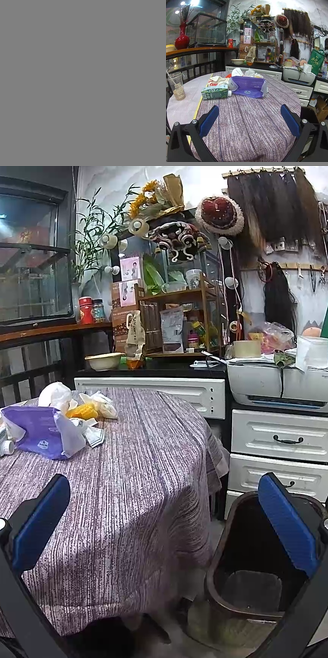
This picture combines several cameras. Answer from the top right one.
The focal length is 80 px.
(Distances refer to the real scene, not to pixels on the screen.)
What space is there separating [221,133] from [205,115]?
126mm

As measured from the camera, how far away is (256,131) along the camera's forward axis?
174mm

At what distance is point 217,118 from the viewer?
0.210 m

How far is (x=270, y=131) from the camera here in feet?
0.554

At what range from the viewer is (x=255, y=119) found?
217 mm

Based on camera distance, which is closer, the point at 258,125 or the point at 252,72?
the point at 258,125

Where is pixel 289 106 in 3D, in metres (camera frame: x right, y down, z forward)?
(0.175, 0.105, 0.270)

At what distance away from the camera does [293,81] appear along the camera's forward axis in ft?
2.527

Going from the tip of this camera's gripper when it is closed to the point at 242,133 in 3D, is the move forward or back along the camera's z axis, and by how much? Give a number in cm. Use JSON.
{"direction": "forward", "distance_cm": 3.6}

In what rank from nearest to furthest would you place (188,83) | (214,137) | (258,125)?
(214,137), (258,125), (188,83)

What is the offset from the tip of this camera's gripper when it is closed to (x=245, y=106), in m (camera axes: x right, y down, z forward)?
(-0.010, 0.056, 0.151)

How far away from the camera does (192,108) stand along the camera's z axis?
0.767 feet

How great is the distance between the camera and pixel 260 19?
0.972 meters

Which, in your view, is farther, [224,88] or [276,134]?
[224,88]

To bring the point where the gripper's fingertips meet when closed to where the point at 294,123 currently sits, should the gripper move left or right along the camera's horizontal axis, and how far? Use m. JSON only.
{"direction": "right", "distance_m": 0.048}

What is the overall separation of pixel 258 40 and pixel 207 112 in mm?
1072

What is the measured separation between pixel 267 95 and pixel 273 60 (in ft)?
2.967

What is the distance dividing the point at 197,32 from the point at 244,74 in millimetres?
902

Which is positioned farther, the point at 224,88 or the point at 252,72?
the point at 252,72

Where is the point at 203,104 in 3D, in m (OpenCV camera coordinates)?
(-0.181, 0.095, 0.270)

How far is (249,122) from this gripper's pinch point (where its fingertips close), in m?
0.113

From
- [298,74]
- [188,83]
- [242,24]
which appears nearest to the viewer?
[188,83]

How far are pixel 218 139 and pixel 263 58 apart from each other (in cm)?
108.3

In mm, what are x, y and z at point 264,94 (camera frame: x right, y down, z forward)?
(76, 60, 329)

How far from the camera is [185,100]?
272 millimetres

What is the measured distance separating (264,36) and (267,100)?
1.129 m

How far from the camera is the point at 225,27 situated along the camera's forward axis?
3.566ft
